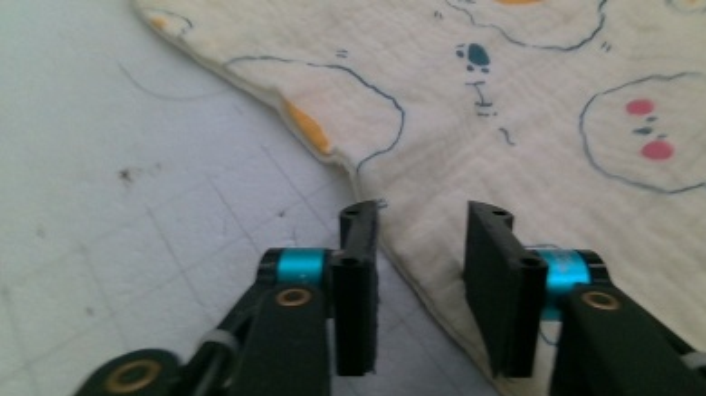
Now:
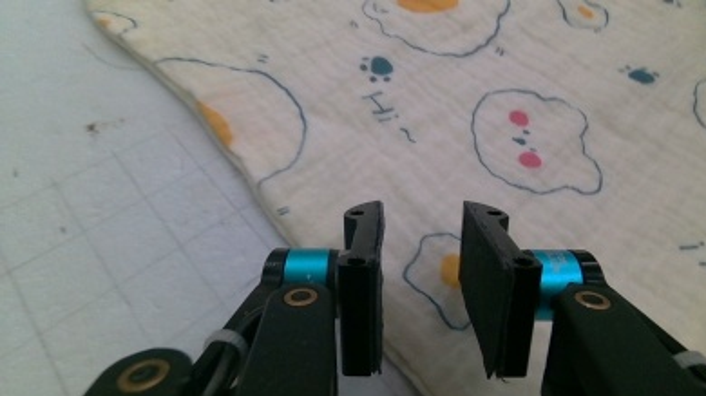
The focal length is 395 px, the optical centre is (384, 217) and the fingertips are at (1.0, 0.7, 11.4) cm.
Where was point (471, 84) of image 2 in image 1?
[577, 84]
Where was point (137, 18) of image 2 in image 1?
[191, 17]
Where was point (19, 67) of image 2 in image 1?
[53, 93]
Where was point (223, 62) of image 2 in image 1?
[298, 58]
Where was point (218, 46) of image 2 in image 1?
[287, 39]
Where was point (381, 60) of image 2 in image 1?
[477, 48]
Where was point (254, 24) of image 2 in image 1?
[324, 13]
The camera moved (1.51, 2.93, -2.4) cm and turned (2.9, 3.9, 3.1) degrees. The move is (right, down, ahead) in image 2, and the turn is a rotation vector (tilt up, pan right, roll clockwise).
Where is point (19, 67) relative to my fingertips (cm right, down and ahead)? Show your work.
Match in image 1: (53, 93)
Lens distortion: small
With the camera's turn undone = (53, 93) rotated by (-2.9, -3.9, -3.1) degrees = (3, 127)
Parallax in y = 127 - 67 = 60 px
Pixels from centre = 127 - 217 = -90 px
Depth = (focal length · move down - pixels from centre · move ahead) / parallax = (395 · 2.93 - (-90) · (-2.4)) / 60 = (1157.35 - 216) / 60 = 941.35 / 60 = 15.7 cm
Right of the camera ≈ -14.7 cm
Down from the camera ≈ -6.0 cm
From the fingertips = (right, down, depth) - fingertips = (-14.7, -6.0, 15.7) - (1.0, 0.7, 11.4) = (-15.7, -6.7, 4.3) cm
Is that point where the fingertips would close? no
